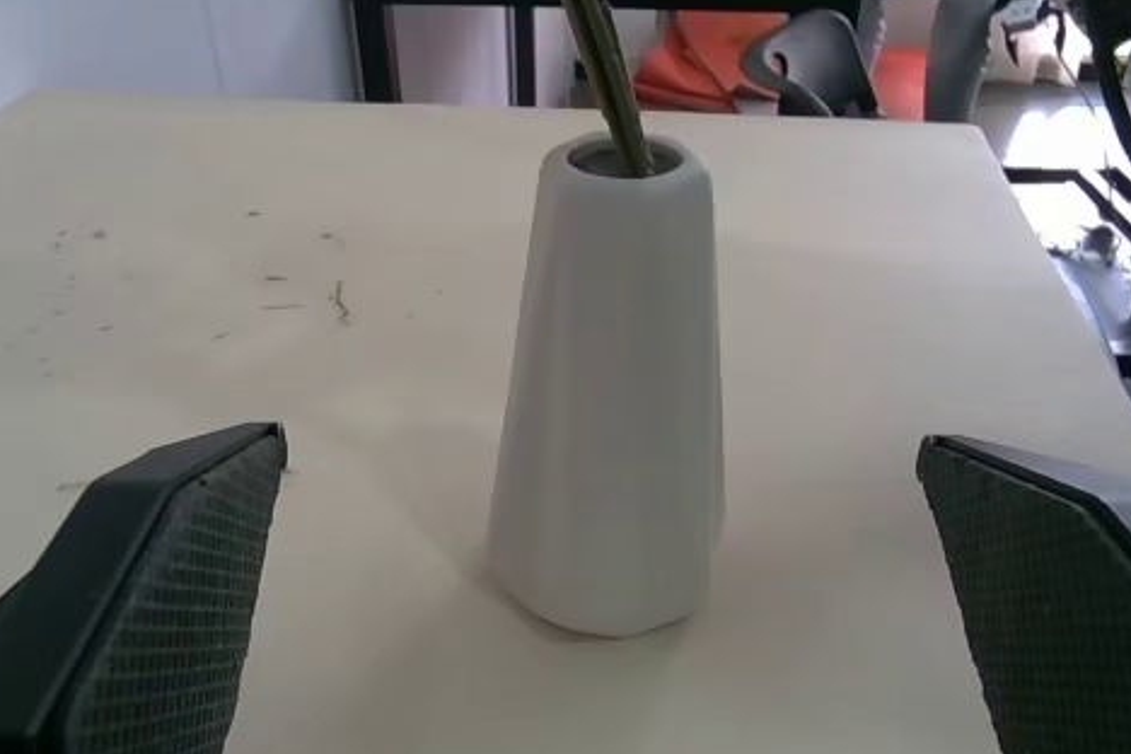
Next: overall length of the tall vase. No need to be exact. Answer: 14 cm.
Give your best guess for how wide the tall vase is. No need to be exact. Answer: 6 cm.
